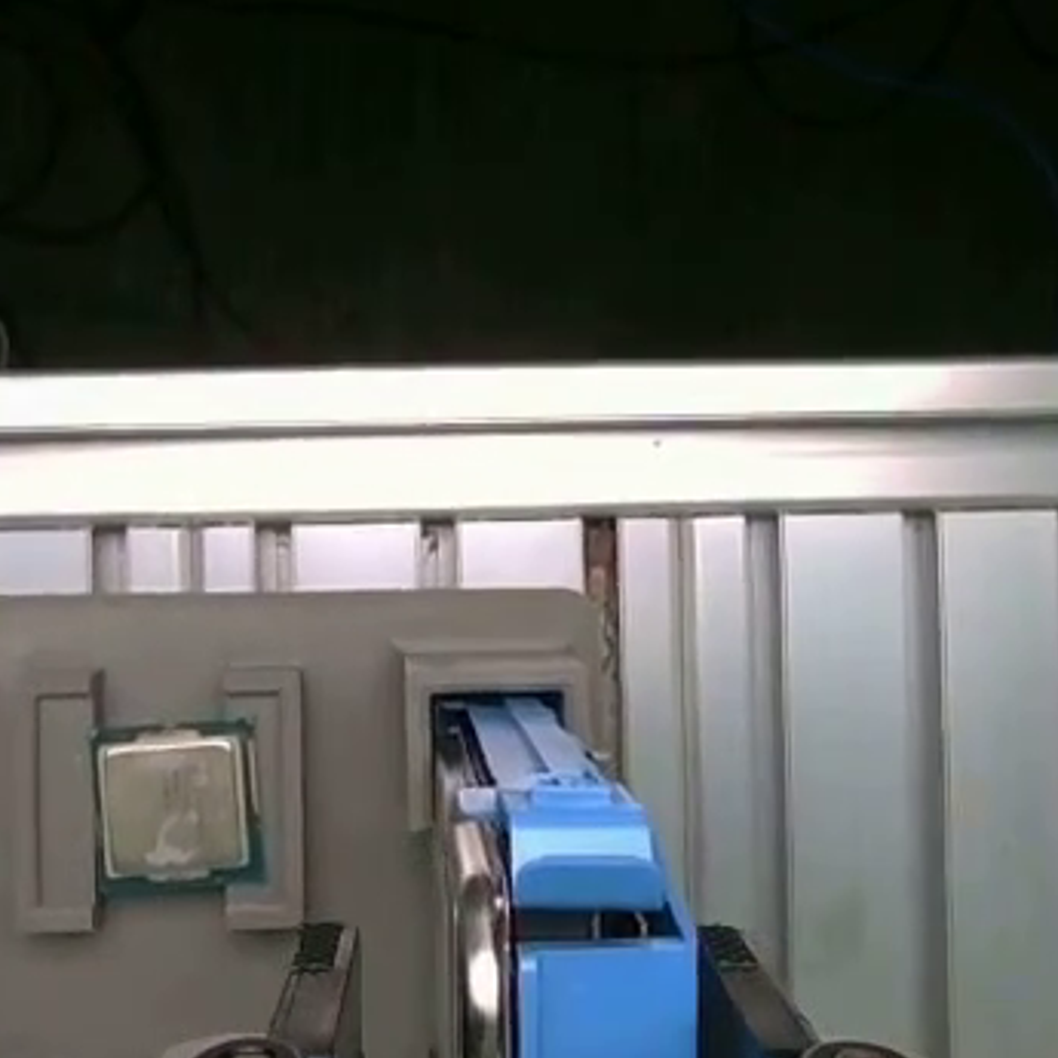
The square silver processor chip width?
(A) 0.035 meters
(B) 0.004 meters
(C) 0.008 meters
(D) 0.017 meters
(A)
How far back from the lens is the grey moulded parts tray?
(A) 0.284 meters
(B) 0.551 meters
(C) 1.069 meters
(A)
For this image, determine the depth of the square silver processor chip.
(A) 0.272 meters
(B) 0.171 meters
(A)
